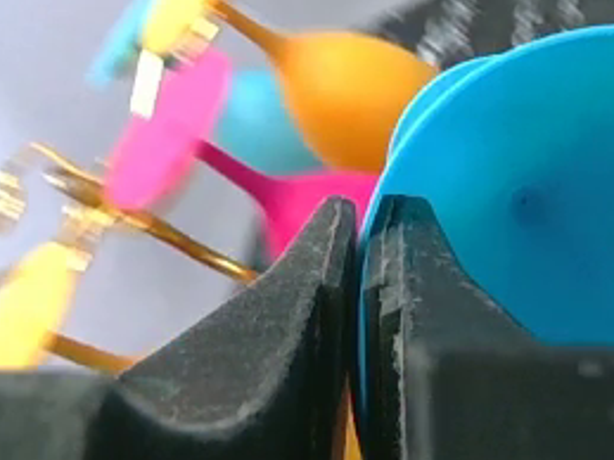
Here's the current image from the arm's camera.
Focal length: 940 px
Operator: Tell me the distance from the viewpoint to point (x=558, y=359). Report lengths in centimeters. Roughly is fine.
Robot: 3 centimeters
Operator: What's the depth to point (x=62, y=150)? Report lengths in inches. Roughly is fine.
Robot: 38 inches
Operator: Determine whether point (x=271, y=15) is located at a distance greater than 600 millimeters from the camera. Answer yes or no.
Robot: yes
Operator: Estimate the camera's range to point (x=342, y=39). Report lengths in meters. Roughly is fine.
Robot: 0.48 meters
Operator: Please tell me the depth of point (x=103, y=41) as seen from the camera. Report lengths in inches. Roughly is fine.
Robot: 40 inches
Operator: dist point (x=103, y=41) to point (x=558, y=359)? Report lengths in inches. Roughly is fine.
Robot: 41 inches
